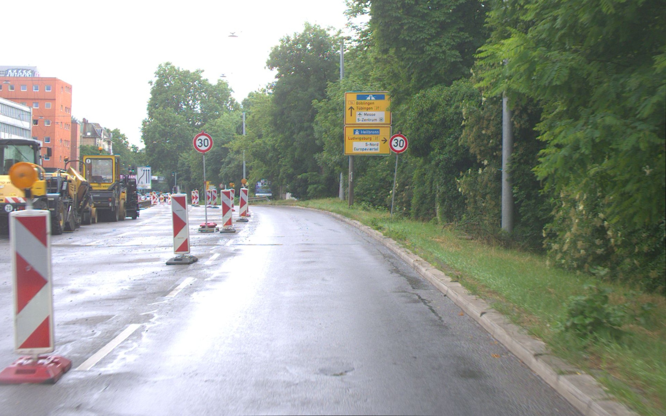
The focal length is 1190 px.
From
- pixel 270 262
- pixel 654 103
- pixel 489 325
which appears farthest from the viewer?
pixel 270 262

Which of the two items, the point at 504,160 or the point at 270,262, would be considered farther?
the point at 504,160

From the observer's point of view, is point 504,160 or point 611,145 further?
point 504,160

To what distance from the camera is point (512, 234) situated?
3121 centimetres

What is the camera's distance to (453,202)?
3736 cm

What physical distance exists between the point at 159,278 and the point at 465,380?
948 centimetres

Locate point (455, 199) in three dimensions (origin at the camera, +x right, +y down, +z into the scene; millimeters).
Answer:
(3956, -139, 37809)

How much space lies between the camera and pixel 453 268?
17.7 metres

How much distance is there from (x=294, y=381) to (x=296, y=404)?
34.6 inches

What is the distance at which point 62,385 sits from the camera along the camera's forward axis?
8498 mm

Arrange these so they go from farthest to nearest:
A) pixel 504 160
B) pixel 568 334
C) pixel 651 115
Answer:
pixel 504 160 > pixel 651 115 > pixel 568 334

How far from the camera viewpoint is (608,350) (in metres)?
9.28

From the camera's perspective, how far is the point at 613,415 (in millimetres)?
7173

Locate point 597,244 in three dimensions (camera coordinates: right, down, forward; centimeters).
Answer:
(440, 67, 1963)

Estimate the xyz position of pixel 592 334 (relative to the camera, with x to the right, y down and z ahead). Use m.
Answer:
(2.15, 1.06, 9.73)

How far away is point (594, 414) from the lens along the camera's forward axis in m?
7.52

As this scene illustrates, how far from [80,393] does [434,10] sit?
1490 inches

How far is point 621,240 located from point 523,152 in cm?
1211

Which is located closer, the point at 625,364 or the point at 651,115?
the point at 625,364

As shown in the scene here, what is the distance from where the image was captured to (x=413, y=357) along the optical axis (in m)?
10.1

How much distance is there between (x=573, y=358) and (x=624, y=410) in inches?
75.6

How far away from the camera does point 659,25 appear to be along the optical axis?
45.9ft

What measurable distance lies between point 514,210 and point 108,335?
21.7 meters
